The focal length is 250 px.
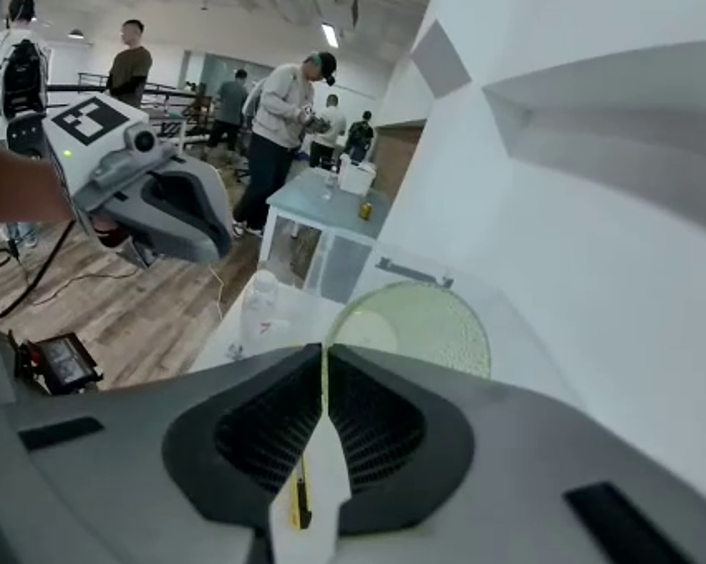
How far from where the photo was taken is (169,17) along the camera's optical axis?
2342 mm

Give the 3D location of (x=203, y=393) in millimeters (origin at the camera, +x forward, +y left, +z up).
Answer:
(67, 43, -35)

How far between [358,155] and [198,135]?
10.362 ft

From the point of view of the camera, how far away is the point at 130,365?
2.951ft

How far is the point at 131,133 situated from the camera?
0.440ft

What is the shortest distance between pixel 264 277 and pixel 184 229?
29.5 cm

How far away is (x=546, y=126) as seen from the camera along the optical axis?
0.45 meters

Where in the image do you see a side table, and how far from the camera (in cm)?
[330, 211], 135.3 cm

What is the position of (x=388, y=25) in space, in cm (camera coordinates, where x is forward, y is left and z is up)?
(232.7, -60.3, 345.0)

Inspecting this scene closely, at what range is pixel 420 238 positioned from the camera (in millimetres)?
745

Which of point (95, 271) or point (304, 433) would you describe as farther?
point (95, 271)

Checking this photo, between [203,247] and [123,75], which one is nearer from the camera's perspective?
[203,247]

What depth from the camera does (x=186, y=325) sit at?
3.939 feet

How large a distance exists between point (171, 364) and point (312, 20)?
5337 millimetres

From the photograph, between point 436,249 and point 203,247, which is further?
point 436,249

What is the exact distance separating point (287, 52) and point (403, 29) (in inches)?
89.30

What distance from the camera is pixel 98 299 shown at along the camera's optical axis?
3.269ft

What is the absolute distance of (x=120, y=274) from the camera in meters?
1.18
